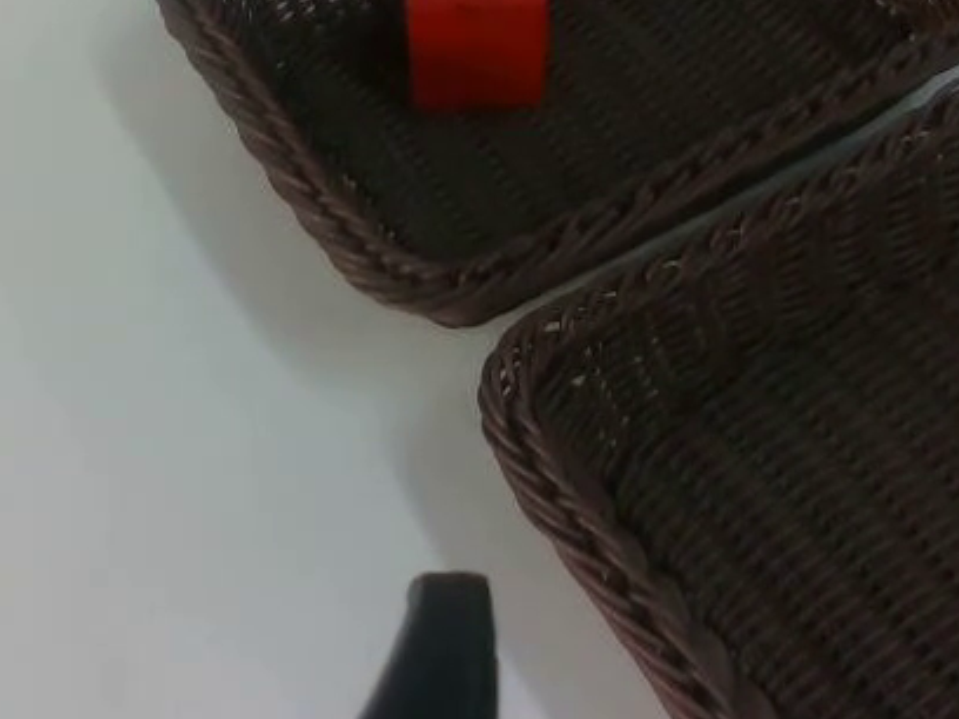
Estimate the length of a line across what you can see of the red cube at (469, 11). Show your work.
True size ≈ 4.8 cm
Endpoints: (407, 13), (546, 10)
Size in pixels = √((546 − 407)² + (13 − 10)²) = 139 px
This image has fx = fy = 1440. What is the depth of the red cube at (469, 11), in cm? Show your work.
Distance from the camera = focal length × true size ÷ size in pixels = 1440 × 4.8 ÷ 139 = 49.7 cm
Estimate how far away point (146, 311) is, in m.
0.511
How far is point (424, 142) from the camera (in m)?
0.528
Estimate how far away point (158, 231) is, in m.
0.530
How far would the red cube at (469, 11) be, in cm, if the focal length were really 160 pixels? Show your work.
Distance from the camera = focal length × true size ÷ size in pixels = 160 × 4.8 ÷ 139 = 5.5 cm
